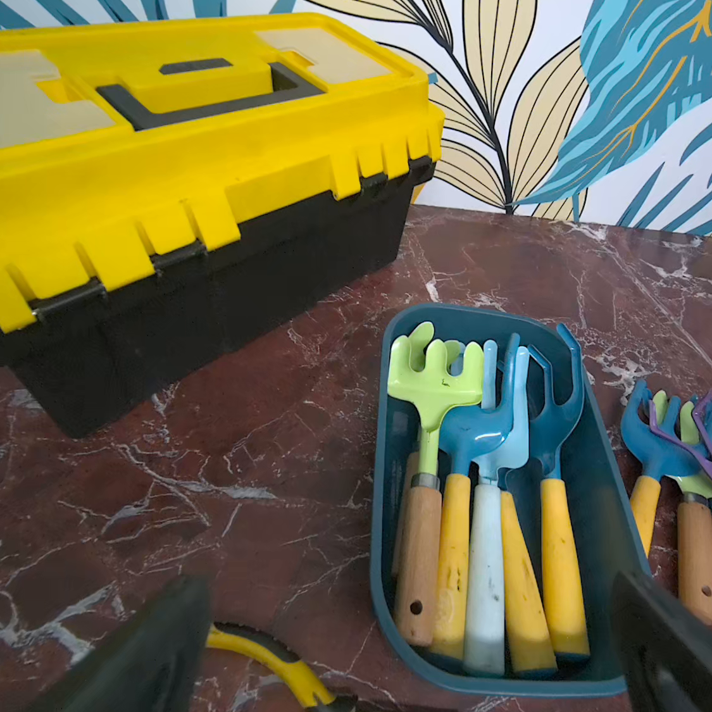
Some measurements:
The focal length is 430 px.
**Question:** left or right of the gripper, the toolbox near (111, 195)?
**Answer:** left

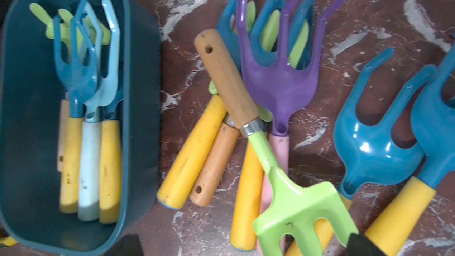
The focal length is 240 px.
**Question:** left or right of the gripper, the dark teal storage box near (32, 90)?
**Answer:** left

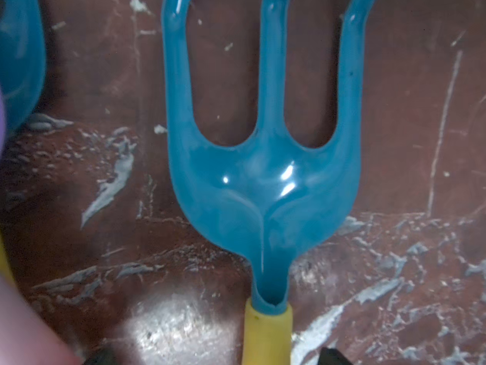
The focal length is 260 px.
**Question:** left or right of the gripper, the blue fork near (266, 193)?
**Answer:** right

